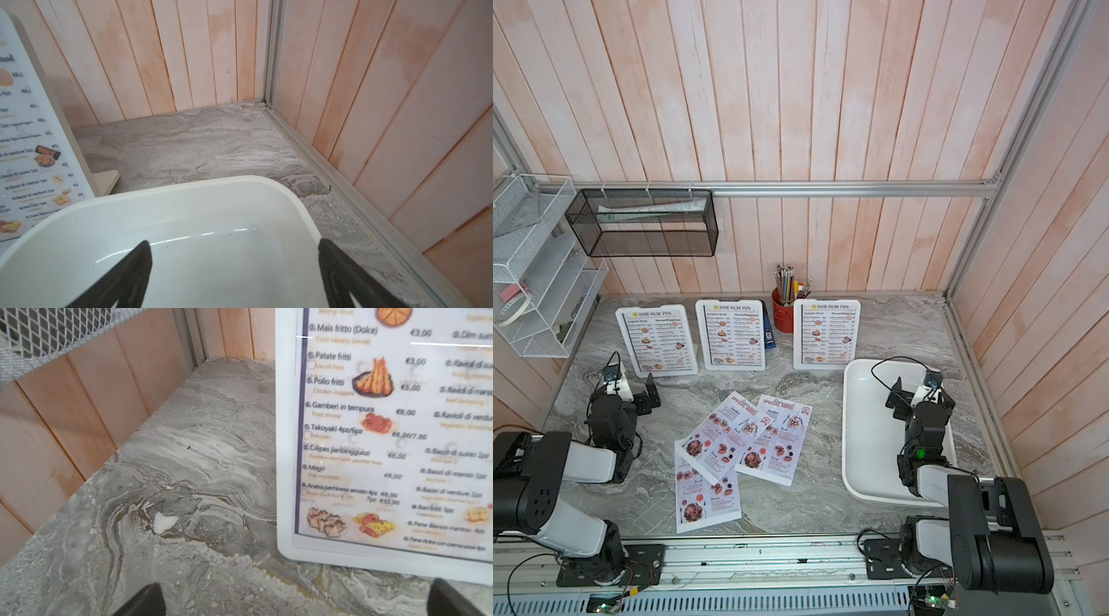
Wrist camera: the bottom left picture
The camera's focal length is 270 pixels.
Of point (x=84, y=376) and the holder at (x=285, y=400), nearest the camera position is the holder at (x=285, y=400).
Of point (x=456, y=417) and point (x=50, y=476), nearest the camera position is point (x=456, y=417).
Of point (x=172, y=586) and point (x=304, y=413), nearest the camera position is point (x=304, y=413).
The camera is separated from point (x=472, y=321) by 4.0 inches.
